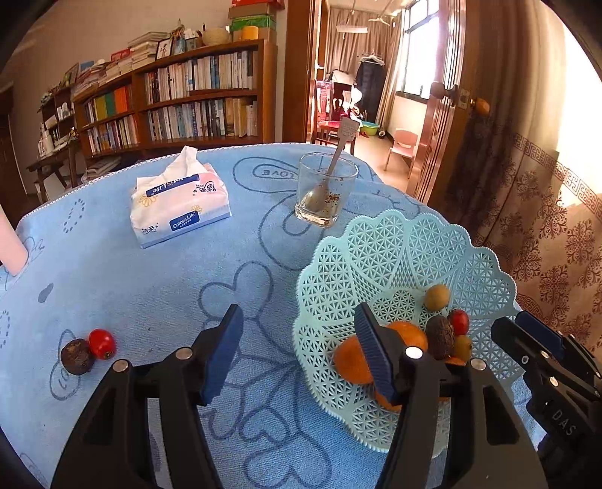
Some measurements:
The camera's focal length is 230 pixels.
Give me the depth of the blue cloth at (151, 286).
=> 20.2cm.
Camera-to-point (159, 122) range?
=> 106.4cm.
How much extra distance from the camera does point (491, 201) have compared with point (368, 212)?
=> 29.0cm.
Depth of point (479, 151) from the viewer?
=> 65.5cm.
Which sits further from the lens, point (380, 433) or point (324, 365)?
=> Point (324, 365).
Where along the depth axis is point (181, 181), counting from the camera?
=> 25.3cm.
